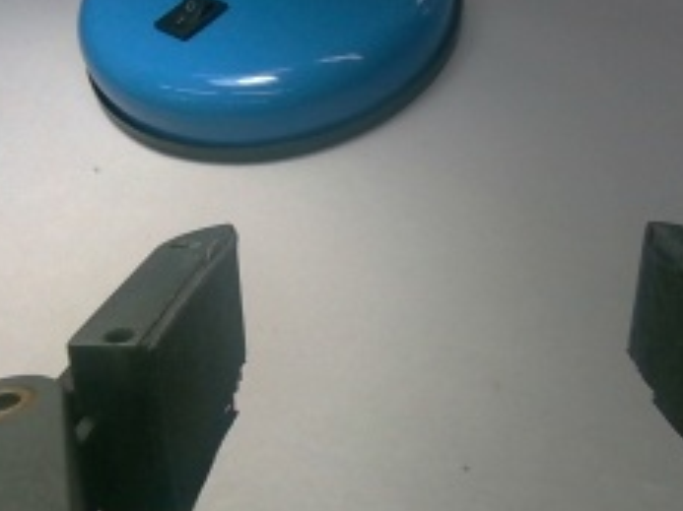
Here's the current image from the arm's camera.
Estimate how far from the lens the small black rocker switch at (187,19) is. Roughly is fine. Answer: About 22cm.
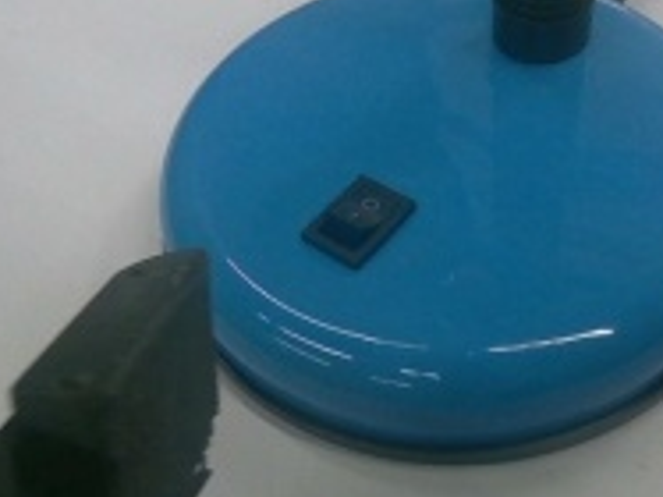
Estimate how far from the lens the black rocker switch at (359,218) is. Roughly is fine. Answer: About 16cm.
